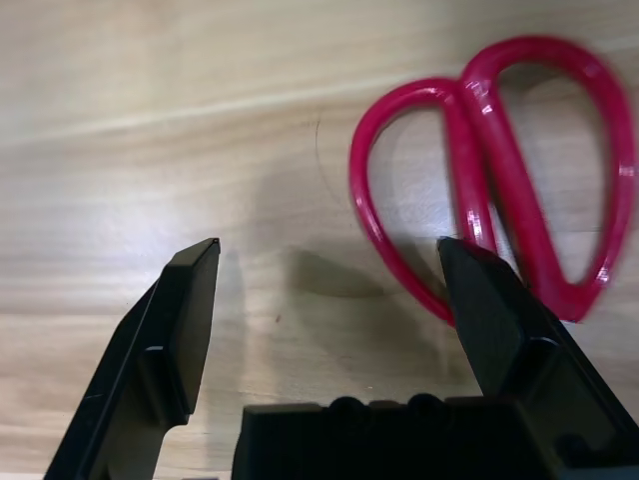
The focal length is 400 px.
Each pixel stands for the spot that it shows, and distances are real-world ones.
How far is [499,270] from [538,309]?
0.02 metres

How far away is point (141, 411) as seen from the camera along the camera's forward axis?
74mm

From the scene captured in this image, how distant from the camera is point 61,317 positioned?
173 mm

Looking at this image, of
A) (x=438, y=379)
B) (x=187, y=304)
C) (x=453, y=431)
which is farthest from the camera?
(x=438, y=379)

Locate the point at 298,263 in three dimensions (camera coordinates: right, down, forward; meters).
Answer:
(-0.008, 0.008, 0.147)

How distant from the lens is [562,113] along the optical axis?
0.12m

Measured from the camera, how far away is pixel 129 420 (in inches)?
2.73

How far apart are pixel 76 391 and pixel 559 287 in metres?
0.19

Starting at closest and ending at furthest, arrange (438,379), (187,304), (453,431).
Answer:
(453,431), (187,304), (438,379)

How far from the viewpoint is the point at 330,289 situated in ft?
0.47

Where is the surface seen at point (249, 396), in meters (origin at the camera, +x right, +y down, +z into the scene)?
(-0.027, 0.059, 0.151)

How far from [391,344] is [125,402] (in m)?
0.09

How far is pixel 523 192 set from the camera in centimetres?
11.9

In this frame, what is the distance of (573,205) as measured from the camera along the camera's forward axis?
0.405ft

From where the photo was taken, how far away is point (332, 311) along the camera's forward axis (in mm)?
144

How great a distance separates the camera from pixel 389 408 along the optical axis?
6.2 centimetres

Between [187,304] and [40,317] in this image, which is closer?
[187,304]

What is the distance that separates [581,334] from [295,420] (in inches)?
4.16

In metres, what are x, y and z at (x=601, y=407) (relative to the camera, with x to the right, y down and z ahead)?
(0.048, 0.028, 0.066)

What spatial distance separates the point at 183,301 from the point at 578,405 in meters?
0.08

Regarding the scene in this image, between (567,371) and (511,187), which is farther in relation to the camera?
(511,187)

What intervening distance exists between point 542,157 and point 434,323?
0.06 meters
